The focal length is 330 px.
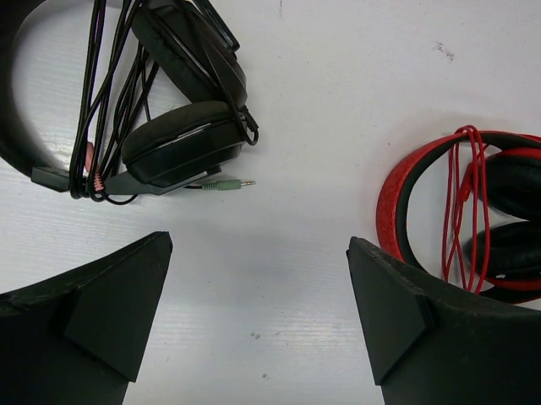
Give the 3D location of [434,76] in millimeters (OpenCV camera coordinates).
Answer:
(167, -131, 334)

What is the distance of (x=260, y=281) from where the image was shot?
301mm

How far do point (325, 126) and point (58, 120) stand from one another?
0.723 ft

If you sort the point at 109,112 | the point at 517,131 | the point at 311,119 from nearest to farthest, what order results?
the point at 109,112 → the point at 311,119 → the point at 517,131

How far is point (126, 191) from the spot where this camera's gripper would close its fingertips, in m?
0.129

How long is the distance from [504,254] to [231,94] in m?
0.292

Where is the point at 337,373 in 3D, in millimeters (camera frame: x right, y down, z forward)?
(66, 166, 326)

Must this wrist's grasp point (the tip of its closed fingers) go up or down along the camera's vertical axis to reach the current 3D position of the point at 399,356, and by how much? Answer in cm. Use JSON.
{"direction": "down", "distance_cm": 2.5}

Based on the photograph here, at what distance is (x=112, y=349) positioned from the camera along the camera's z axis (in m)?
0.098

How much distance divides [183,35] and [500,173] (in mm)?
303

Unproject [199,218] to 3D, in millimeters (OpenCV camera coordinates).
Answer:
(-61, 11, 284)

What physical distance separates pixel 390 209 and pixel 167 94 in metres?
0.211

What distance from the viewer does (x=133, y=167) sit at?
21.7 centimetres

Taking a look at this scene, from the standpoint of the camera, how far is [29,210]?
0.827 ft

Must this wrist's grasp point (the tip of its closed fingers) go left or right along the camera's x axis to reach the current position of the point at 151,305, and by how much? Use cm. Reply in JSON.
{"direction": "left", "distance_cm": 4.1}

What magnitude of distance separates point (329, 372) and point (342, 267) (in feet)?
0.345

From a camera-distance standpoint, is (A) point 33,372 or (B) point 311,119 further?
(B) point 311,119

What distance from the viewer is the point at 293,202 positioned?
0.304 m

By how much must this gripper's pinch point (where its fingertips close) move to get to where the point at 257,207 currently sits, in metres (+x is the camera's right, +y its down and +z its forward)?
(-0.006, -0.015, 0.147)

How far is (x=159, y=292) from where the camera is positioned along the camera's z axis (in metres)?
0.140

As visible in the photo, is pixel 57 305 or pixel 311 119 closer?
pixel 57 305

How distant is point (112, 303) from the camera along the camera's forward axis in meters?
0.098

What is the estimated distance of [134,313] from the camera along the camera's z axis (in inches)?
4.51

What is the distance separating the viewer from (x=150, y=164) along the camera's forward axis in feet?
0.698

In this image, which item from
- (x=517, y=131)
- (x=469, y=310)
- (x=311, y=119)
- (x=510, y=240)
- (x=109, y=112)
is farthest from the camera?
(x=517, y=131)

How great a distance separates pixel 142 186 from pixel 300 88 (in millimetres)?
164

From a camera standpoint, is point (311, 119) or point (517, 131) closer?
point (311, 119)
